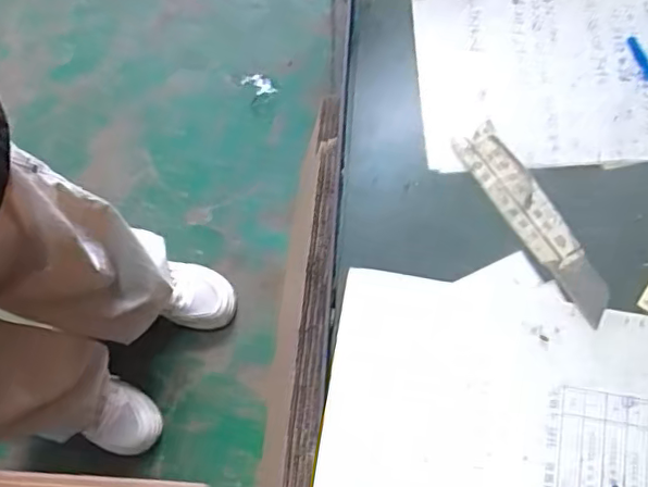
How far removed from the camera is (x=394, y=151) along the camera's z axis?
11.88 inches

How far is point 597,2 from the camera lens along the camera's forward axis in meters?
0.331

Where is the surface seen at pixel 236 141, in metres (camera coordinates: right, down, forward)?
(-0.163, -0.190, 1.150)

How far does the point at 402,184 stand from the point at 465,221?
0.036 metres

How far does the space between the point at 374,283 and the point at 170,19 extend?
3.607ft

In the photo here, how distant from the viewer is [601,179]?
307 millimetres

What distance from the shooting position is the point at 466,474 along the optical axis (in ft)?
0.901

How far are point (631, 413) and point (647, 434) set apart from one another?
1.1 centimetres

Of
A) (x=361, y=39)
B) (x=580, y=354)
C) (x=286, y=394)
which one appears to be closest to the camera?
(x=580, y=354)

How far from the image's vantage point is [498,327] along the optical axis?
288 mm

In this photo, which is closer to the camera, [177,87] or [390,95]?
[390,95]

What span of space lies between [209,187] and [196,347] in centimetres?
29.3

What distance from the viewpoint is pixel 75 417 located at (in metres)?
0.904

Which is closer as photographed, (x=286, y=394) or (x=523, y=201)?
(x=523, y=201)

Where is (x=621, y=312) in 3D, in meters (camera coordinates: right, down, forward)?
(0.140, 0.033, 0.290)

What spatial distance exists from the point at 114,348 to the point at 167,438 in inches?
6.97

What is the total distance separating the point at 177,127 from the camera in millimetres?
1165

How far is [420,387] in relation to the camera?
0.283 m

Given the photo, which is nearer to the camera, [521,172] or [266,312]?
[521,172]

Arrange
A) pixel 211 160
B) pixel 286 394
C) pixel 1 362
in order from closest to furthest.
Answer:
1. pixel 1 362
2. pixel 286 394
3. pixel 211 160

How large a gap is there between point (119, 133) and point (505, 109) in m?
0.976

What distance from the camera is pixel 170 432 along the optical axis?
3.387 feet

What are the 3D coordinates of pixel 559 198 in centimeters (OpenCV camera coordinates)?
(11.6, -2.2, 30.3)
